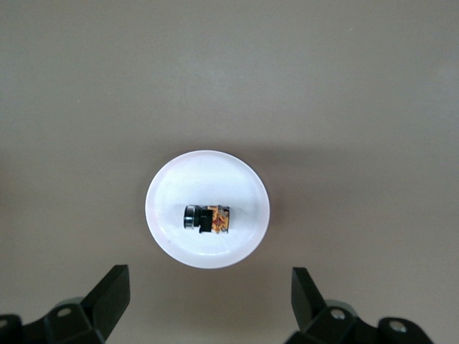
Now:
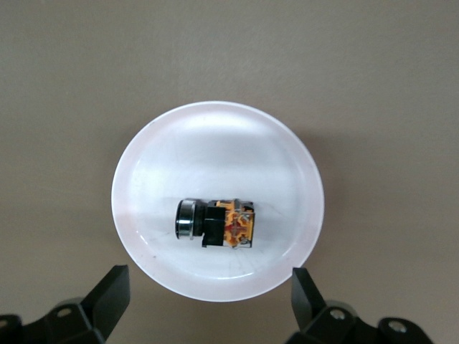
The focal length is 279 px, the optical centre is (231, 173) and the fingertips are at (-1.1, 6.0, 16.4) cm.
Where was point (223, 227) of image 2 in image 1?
[211, 221]
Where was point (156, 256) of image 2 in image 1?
[170, 241]
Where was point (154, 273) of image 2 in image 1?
[169, 251]
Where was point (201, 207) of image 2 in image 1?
[198, 210]
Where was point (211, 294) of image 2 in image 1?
[205, 263]
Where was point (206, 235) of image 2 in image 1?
[201, 226]
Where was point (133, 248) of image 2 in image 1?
[157, 236]
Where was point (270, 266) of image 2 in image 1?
[240, 246]
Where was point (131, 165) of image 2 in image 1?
[157, 185]
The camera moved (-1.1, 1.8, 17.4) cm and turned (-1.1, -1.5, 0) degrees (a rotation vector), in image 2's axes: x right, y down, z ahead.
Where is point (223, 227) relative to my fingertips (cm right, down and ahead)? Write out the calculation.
Match in image 1: (211, 221)
Lens distortion: small, but there's too little parallax to triangulate reliably
Depth by eye ≈ 23.4 cm
Right of the camera = (x − centre x) × depth ÷ focal length = (223 − 231) × 23.4 ÷ 279 = -0.7 cm
Down from the camera = (y − centre y) × depth ÷ focal length = (227 − 173) × 23.4 ÷ 279 = 4.5 cm
From the fingertips = (right, down, depth) − fingertips = (-0.7, 4.5, 23.4) − (-1.1, 6.0, 16.4) = (0.4, -1.5, 7.0) cm
Between the fingers? no
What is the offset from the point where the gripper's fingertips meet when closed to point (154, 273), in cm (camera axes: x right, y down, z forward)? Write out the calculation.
Match in image 1: (169, 251)
Lens distortion: small
Corrected for the turn = (169, 251) rotated by (1.1, 1.5, 0) degrees = (177, 245)
Parallax in y = 245 − 273 = -28 px
Pixels from centre = 245 − 173 = 72 px
Depth = (focal length × move down − pixels from centre × move ahead) ÷ parallax = (279 × 1.8 − 72 × 17.4) ÷ (-28) = (502.2 − 1252.8) ÷ (-28) = -750.6 ÷ (-28) = 26.8 cm
Right of the camera = (x − centre x) × depth ÷ focal length = (154 − 231) × 26.8 ÷ 279 = -7.4 cm
Down from the camera = (y − centre y) × depth ÷ focal length = (273 − 173) × 26.8 ÷ 279 = 9.6 cm
From the fingertips = (right, down, depth) − fingertips = (-7.4, 9.6, 26.8) − (-1.1, 6.0, 16.4) = (-6.3, 3.6, 10.4) cm
Between the fingers? no
